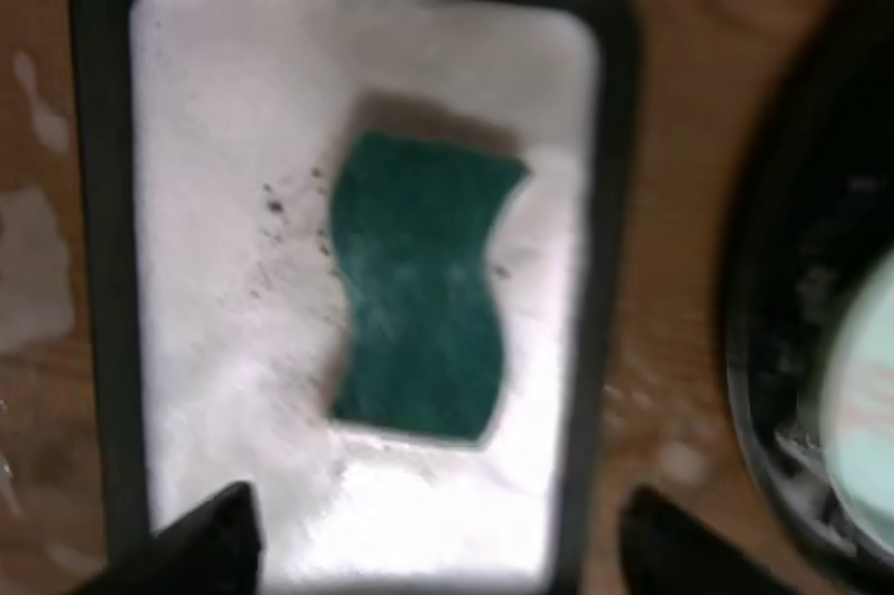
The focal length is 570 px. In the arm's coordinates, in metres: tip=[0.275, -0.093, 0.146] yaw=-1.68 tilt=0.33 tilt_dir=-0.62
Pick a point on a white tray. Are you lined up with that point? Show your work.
White tray: at (230, 350)
Spot straight below the gripper: (387, 349)
Gap right in the picture ≈ -0.060 m
Gap up in the picture ≈ -0.004 m
Picture right, in the arm's axes = (cos(yaw), sin(yaw)) = (cos(-1.68), sin(-1.68)) = (-0.109, -0.994)
Picture up, in the arm's axes = (-sin(yaw), cos(yaw)) = (0.994, -0.109)
Move = gap right · picture right + gap up · picture up = -0.060 · (-0.109, -0.994) + (-0.004) · (0.994, -0.109) = (0.003, 0.060) m
New position = tip + move = (0.275, -0.093) + (0.003, 0.060) = (0.278, -0.033) m
Length of the move = √(0.003² + 0.060²) = 0.060 m
Lined up (within 0.02 m)? 0.060 ≥ 0.02, so no
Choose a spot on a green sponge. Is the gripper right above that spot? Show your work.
Green sponge: at (421, 287)
Spot straight below the gripper: (387, 349)
Gap right in the picture ≈ 0.014 m
Gap up in the picture ≈ 0.023 m
Picture right, in the arm's axes = (cos(yaw), sin(yaw)) = (cos(-1.68), sin(-1.68)) = (-0.109, -0.994)
Picture up, in the arm's axes = (-sin(yaw), cos(yaw)) = (0.994, -0.109)
Move = gap right · picture right + gap up · picture up = 0.014 · (-0.109, -0.994) + 0.023 · (0.994, -0.109) = (0.021, -0.016) m
New position = tip + move = (0.275, -0.093) + (0.021, -0.016) = (0.296, -0.109) m
Length of the move = √(0.021² + (-0.016)²) = 0.026 m
Lined up (within 0.02 m)? 0.026 ≥ 0.02, so no
